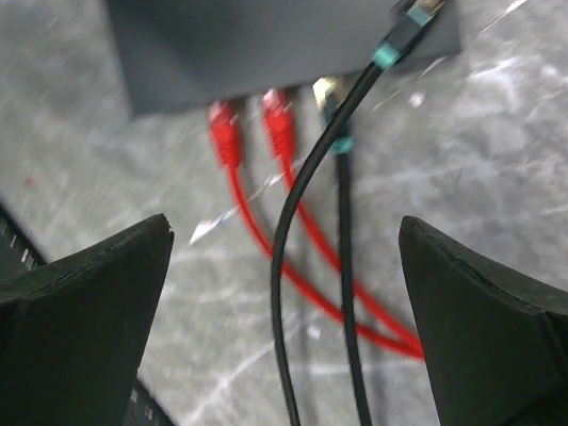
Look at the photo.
- How long is a straight line from the fingertips to the small red connector located at column 224, row 131?
- around 80 mm
